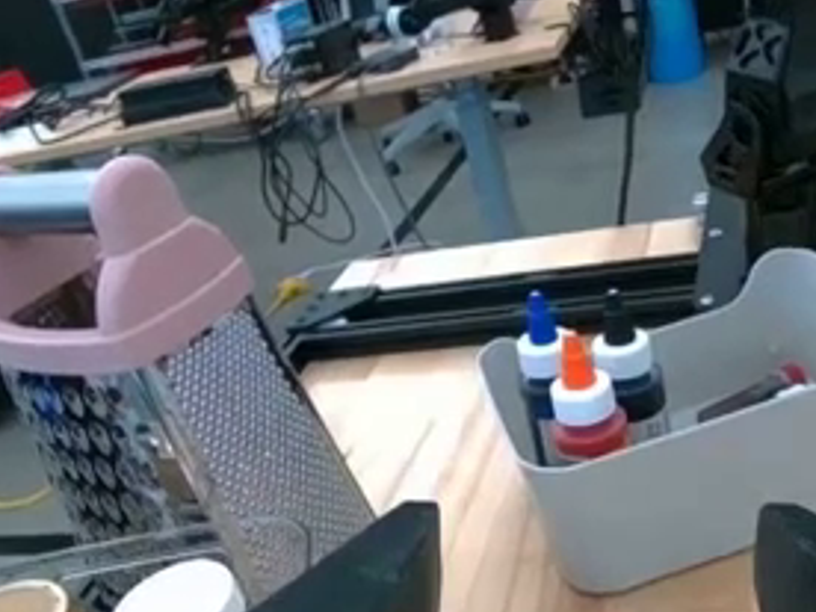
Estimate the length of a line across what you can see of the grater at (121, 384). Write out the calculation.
Actual span ~ 11.0 cm
Opposite edges: (33, 430), (257, 315)
Span in the image = sqrt((257 - 33)**2 + (430 - 315)**2) = 252 px
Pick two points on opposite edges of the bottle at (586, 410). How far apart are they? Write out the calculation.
Actual span ~ 5.4 cm
Opposite edges: (577, 334), (593, 457)
Span in the image = sqrt((593 - 577)**2 + (457 - 334)**2) = 124 px
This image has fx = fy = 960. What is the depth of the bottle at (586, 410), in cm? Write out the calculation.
Depth = focal length * actual span / span in the image = 960 * 5.4 / 124 = 41.8 cm
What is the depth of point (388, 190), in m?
3.376
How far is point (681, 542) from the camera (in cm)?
43.4
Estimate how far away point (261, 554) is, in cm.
37.3
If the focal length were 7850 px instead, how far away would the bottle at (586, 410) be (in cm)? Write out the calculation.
Depth = focal length * actual span / span in the image = 7850 * 5.4 / 124 = 341.9 cm
